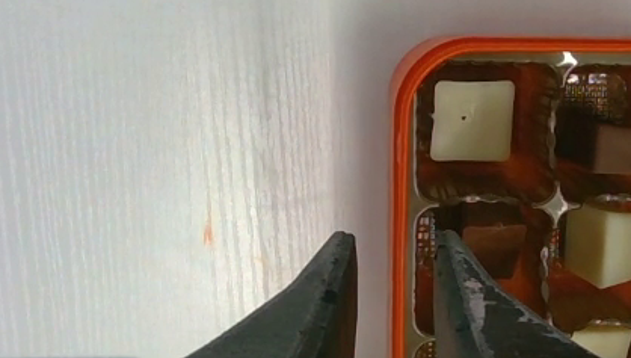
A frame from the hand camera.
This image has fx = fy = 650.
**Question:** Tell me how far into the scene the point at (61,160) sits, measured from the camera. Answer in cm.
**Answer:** ~24.7 cm

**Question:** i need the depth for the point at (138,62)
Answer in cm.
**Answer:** ~23.7 cm

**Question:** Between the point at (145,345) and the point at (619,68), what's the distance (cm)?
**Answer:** ~19.8 cm

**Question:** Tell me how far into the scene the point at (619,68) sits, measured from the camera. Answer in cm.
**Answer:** ~19.1 cm

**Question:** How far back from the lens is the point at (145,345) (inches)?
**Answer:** ~10.3 in

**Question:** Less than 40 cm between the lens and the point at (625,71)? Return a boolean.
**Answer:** true

